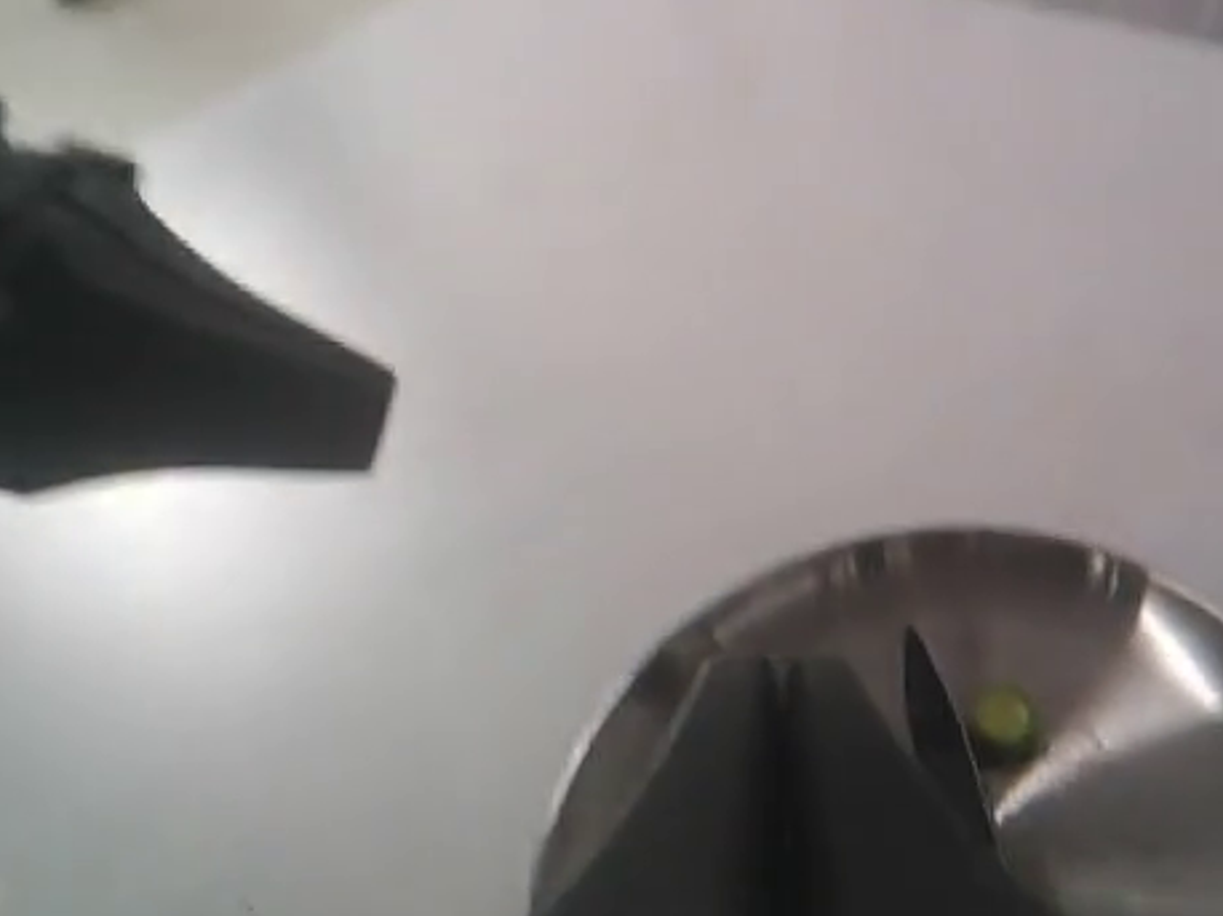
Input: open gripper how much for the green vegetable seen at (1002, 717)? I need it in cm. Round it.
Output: 2 centimeters
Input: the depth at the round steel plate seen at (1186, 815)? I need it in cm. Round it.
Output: 42 centimeters
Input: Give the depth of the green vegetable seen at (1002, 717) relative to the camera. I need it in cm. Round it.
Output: 45 centimeters
